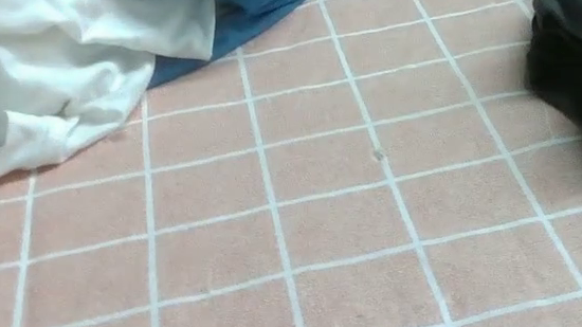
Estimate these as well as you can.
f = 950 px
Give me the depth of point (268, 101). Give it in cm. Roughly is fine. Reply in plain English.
From where the picture was taken, point (268, 101) is about 43 centimeters away.

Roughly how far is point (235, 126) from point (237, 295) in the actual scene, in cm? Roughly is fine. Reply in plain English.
The 3D distance between point (235, 126) and point (237, 295) comes to 10 centimeters.

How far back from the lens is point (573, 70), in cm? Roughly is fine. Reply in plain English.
The distance between the camera and point (573, 70) comes out to 40 centimeters.

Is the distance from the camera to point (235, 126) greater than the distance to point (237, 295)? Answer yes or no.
Yes.

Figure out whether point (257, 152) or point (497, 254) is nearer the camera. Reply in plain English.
When point (497, 254) and point (257, 152) are compared by distance to the camera, the closer is point (497, 254).

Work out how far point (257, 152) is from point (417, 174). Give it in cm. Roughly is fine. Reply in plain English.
Point (257, 152) and point (417, 174) sit about 7 centimeters from each other.

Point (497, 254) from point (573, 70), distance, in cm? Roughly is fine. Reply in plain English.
Point (573, 70) lies at a distance from point (497, 254) of about 11 centimeters.

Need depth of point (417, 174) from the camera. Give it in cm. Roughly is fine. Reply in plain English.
The estimated depth of point (417, 174) from the camera is 37 centimeters.

